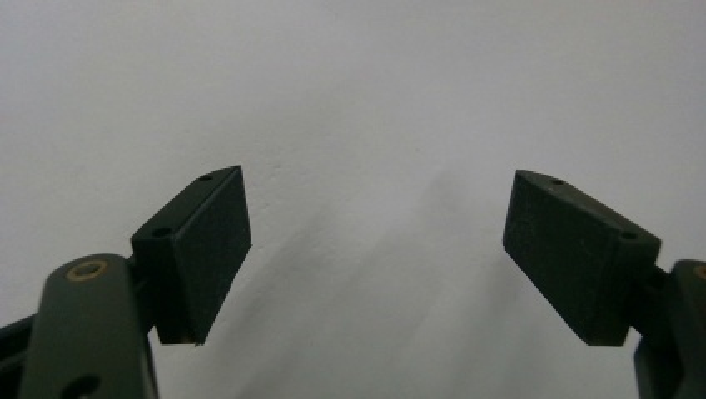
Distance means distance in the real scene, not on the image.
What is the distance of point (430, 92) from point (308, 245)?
8.2 centimetres

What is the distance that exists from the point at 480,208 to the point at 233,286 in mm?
89

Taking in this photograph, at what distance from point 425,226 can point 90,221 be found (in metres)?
0.120

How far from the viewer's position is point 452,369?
10.8 centimetres

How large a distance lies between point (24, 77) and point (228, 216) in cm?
14.4

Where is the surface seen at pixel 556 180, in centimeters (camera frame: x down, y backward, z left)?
(-0.5, -9.0, -5.2)

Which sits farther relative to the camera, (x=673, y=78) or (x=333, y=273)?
(x=673, y=78)

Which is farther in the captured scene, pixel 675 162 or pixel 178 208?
pixel 675 162

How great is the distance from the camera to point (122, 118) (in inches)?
5.80

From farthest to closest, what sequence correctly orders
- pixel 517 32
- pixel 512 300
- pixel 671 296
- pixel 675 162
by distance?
pixel 517 32 → pixel 675 162 → pixel 512 300 → pixel 671 296

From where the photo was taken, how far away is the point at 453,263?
121mm

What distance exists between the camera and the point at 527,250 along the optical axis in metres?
0.093

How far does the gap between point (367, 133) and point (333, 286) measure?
61mm

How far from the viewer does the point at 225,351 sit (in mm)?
110

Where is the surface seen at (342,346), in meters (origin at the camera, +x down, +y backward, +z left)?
(0.046, -0.111, 0.003)

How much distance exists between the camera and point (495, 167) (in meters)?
0.136

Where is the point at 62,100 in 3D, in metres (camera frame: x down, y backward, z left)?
(-0.042, -0.152, 0.123)

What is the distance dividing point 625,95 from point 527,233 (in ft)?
0.340

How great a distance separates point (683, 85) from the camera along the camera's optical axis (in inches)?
5.94

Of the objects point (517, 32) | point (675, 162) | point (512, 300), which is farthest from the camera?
point (517, 32)

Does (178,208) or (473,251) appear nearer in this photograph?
(178,208)

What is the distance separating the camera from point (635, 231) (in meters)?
0.067

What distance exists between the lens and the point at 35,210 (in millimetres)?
131
